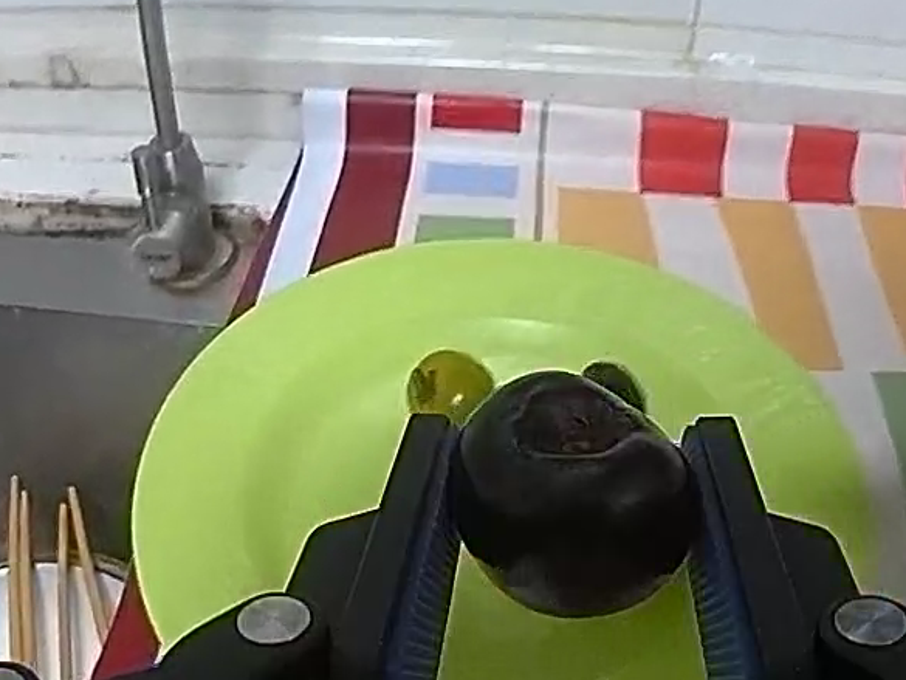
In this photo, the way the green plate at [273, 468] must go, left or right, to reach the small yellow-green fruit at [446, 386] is right.
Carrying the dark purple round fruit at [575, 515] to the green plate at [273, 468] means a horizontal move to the left in the frame.
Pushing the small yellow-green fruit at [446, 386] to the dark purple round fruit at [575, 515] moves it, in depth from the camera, closer
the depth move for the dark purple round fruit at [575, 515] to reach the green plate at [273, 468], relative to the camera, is farther
